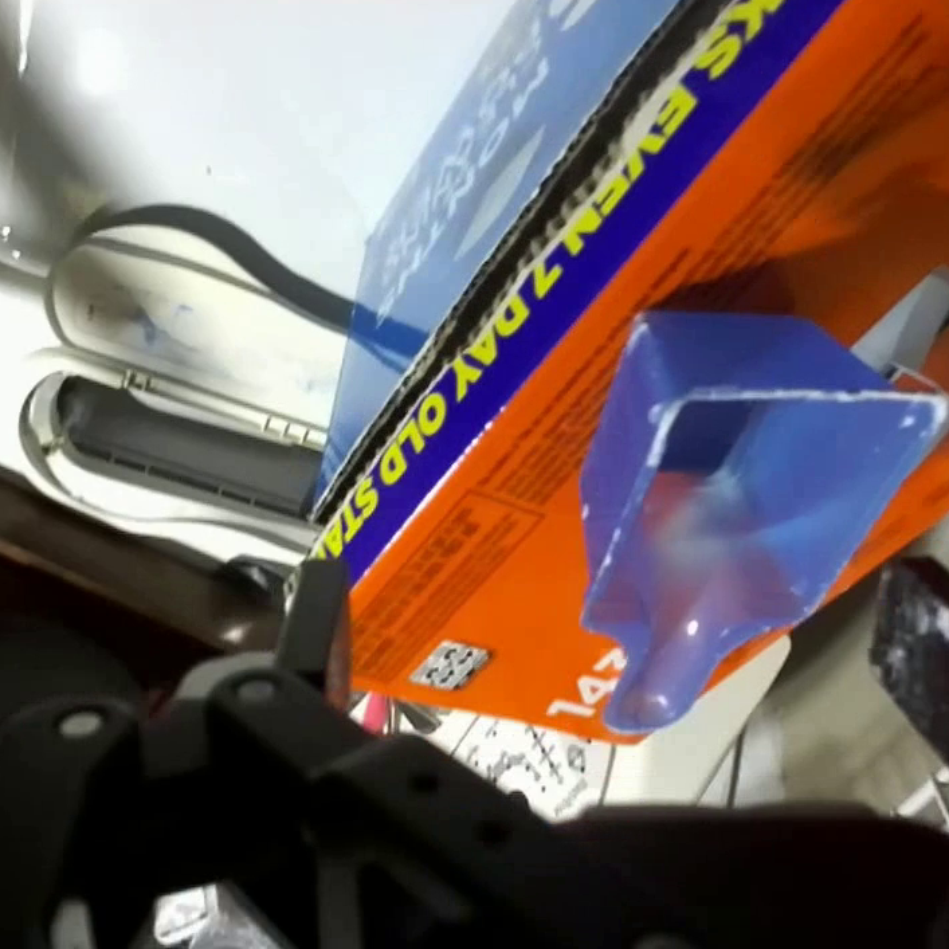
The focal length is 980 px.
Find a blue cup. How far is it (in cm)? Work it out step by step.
Location: (738, 493)
Edge pixels: (607, 726), (818, 328)
Span in pixels = sqrt((818 - 607)**2 + (726 - 328)**2) = 450 px
True span ~ 11.8 cm
Distance = focal length * true span / span in pixels = 980 * 11.8 / 450 = 25.7 cm
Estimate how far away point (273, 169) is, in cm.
52.5
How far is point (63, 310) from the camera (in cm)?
56.4
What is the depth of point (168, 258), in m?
0.534
